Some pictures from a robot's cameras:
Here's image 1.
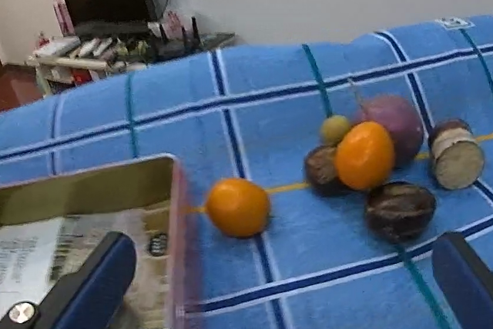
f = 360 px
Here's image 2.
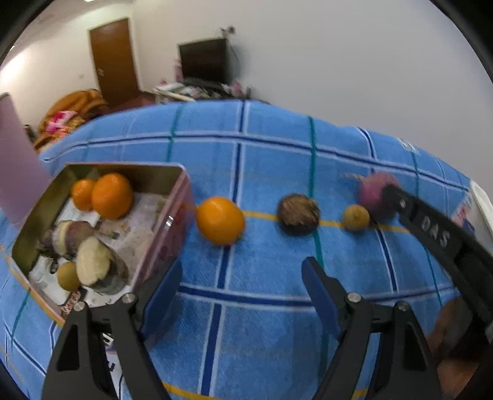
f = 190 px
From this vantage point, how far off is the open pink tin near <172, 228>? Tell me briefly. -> The camera is 127 mm from the open pink tin near <172, 228>.
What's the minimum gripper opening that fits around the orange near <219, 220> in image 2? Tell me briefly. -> It measures about 34 mm.
